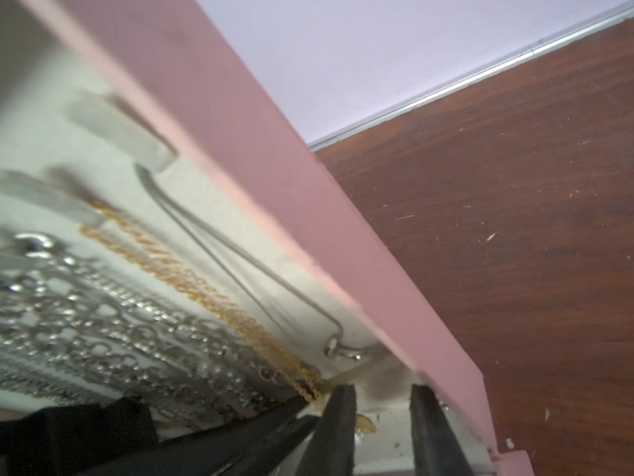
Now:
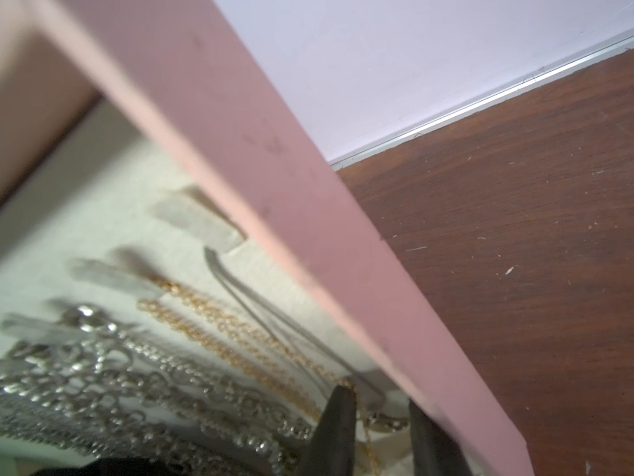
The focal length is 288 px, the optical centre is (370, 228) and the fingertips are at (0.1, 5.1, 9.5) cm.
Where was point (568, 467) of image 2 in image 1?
[529, 413]
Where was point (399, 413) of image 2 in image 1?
[357, 343]
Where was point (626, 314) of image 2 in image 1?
[596, 276]
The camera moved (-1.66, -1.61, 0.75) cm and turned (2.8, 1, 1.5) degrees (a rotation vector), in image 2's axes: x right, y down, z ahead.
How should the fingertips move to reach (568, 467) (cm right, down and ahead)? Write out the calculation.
Match in image 1: (529, 413)
Lens distortion: small
Corrected for the turn = (529, 413) rotated by (-2.8, -1, -1.5) degrees = (533, 427)
Disparity in y = 427 − 467 = -40 px
Pixels from centre = 427 − 228 = 199 px
Depth = (focal length × move down − pixels from centre × move ahead) ÷ disparity = (288 × (-1.61) − 199 × 0.75) ÷ (-40) = (-463.68 − 149.25) ÷ (-40) = -612.93 ÷ (-40) = 15.3 cm
Right of the camera ≈ 10.5 cm
Down from the camera ≈ 11.9 cm
From the fingertips = (right, down, depth) − fingertips = (10.5, 11.9, 15.3) − (0.1, 5.1, 9.5) = (10.4, 6.8, 5.8) cm
If I closed now, would that point be between the fingertips? no
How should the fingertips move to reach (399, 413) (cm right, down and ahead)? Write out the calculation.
Match in image 1: (357, 343)
Lens distortion: small
Corrected for the turn = (357, 343) rotated by (-2.8, -1, -1.5) degrees = (355, 360)
Disparity in y = 360 − 413 = -53 px
Pixels from centre = 360 − 228 = 132 px
Depth = (focal length × move down − pixels from centre × move ahead) ÷ disparity = (288 × (-1.61) − 132 × 0.75) ÷ (-53) = (-463.68 − 99) ÷ (-53) = -562.68 ÷ (-53) = 10.6 cm
Right of the camera ≈ 1.0 cm
Down from the camera ≈ 6.4 cm
From the fingertips = (right, down, depth) − fingertips = (1.0, 6.4, 10.6) − (0.1, 5.1, 9.5) = (0.9, 1.3, 1.1) cm
If I closed now, would that point be between the fingertips? maybe
